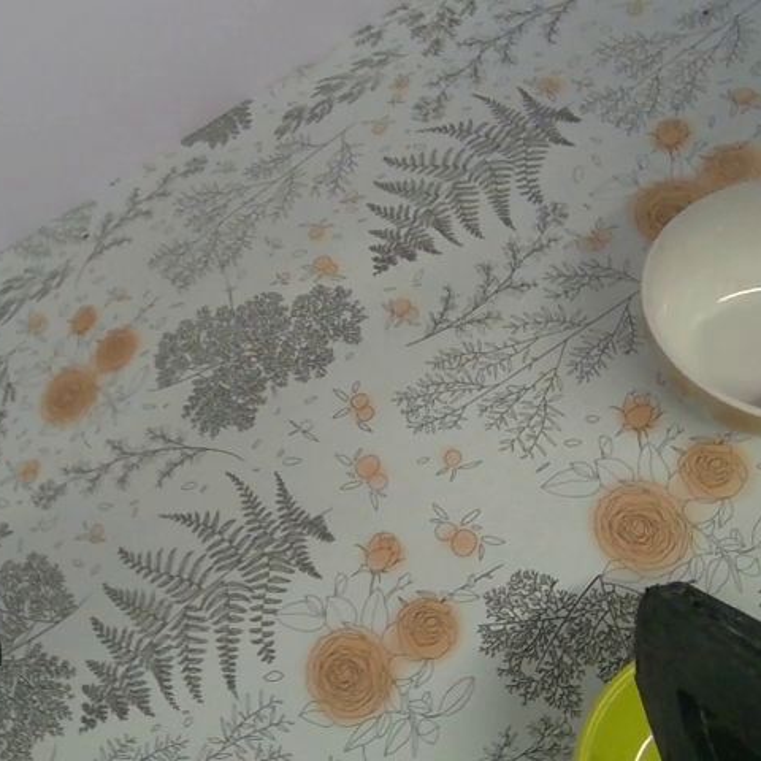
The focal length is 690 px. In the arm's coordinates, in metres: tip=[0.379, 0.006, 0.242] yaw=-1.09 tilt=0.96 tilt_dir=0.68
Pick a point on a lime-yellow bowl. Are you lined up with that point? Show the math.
Lime-yellow bowl: at (619, 730)
Going straight down, the gripper lands at: (463, 709)
Gap right in the picture ≈ 0.056 m
Gap up in the picture ≈ -0.009 m
Picture right, in the arm's axes = (cos(yaw), sin(yaw)) = (cos(-1.09), sin(-1.09)) = (0.462, -0.887)
Picture up, in the arm's axes = (-sin(yaw), cos(yaw)) = (0.887, 0.462)
Move = gap right · picture right + gap up · picture up = 0.056 · (0.462, -0.887) + (-0.009) · (0.887, 0.462) = (0.018, -0.054) m
New position = tip + move = (0.379, 0.006) + (0.018, -0.054) = (0.397, -0.048) m
Distance to move = √(0.018² + (-0.054)²) = 0.057 m
Lined up (within 0.02 m)? 0.057 ≥ 0.02, so no
